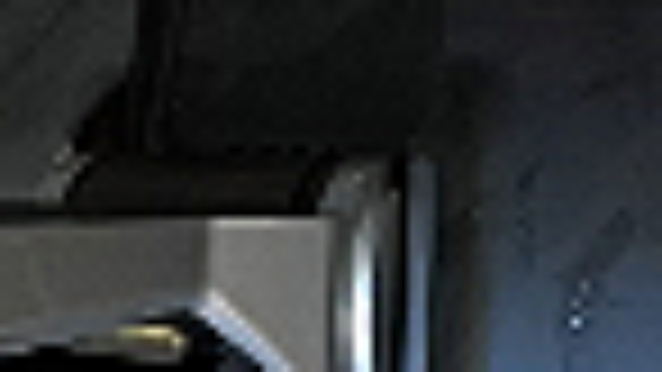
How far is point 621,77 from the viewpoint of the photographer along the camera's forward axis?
1.292ft

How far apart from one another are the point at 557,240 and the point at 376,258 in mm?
99

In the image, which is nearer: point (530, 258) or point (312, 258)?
point (312, 258)

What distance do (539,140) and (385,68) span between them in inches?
4.22

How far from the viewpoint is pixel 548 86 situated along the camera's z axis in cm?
40.4

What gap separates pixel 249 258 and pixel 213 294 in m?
0.02

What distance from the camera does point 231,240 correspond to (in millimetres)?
267

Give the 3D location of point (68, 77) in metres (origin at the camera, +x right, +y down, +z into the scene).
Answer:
(-0.172, -0.071, 0.508)

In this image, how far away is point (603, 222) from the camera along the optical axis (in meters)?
0.39

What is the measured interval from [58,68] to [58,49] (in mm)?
13

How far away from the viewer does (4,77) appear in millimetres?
526

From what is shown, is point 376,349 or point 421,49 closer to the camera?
point 376,349

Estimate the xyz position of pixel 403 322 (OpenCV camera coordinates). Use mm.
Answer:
(34, 64, 375)

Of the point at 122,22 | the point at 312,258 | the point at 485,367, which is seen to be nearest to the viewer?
the point at 312,258

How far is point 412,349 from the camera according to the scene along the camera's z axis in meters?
0.38

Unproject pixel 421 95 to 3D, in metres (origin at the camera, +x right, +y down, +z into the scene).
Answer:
(0.051, -0.051, 0.455)

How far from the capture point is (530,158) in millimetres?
401

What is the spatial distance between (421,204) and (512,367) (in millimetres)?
93

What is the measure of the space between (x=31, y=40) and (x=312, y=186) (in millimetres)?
273

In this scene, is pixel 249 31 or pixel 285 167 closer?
pixel 285 167

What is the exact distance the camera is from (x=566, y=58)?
403 millimetres

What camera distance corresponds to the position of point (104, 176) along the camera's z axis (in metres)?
0.39

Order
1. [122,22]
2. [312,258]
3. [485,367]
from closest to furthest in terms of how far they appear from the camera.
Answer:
[312,258], [485,367], [122,22]
